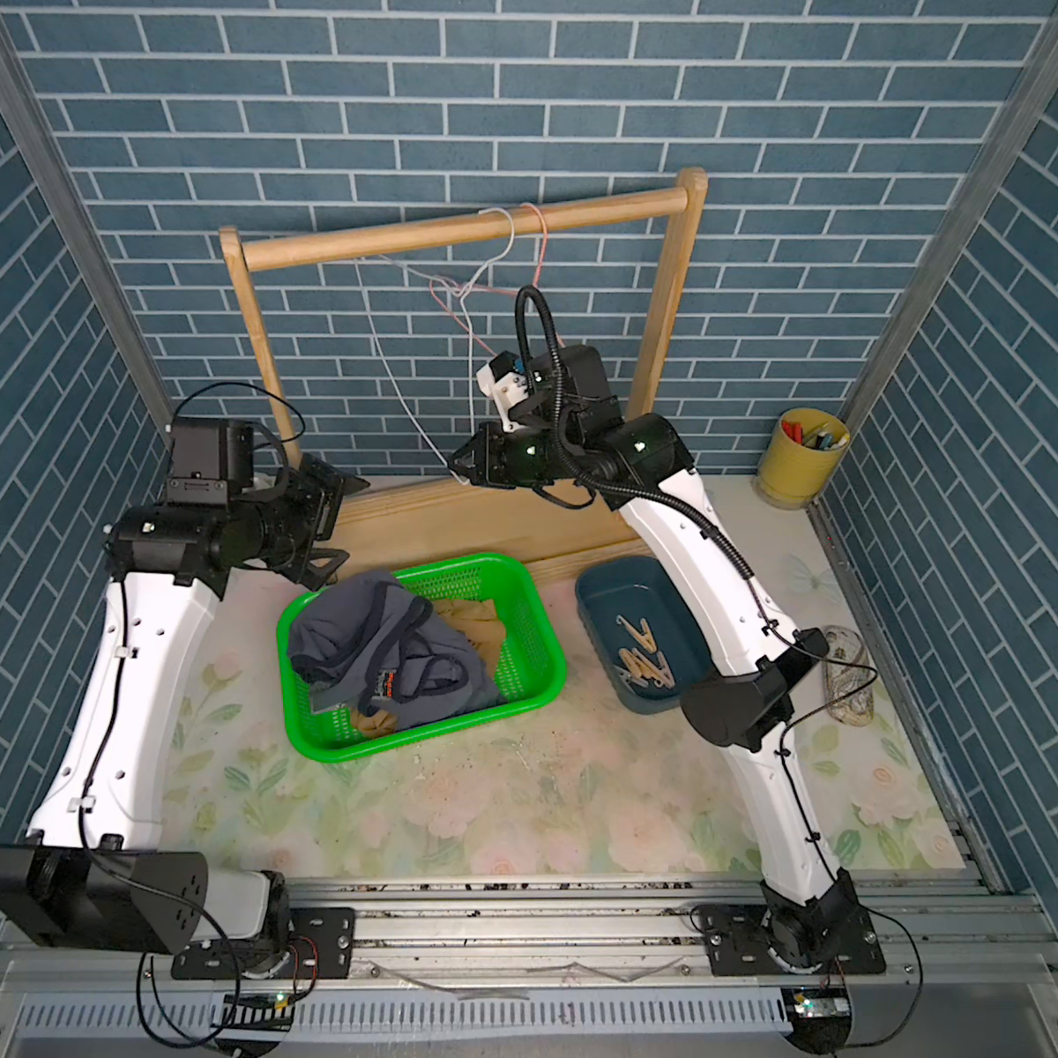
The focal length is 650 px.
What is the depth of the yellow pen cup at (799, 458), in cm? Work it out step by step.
Edge pixels: (767, 442), (831, 474)
Physical size ≈ 12.1 cm
Size in pixels = √((831 - 767)² + (474 - 442)²) = 72 px
Distance from the camera = focal length × physical size / size in pixels = 650 × 12.1 / 72 = 109.2 cm
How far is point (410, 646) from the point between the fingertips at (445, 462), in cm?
25.8
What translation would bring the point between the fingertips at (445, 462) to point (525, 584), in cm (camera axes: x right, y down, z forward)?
10.9, 15.9, 20.9
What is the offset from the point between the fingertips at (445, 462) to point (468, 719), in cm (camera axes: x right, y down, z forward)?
2.6, 32.4, 6.8
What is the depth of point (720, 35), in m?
0.734
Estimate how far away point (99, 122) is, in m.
0.798
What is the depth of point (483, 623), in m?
0.986
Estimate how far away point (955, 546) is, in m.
0.910
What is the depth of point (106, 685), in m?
0.428
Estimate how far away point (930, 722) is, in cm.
97.2
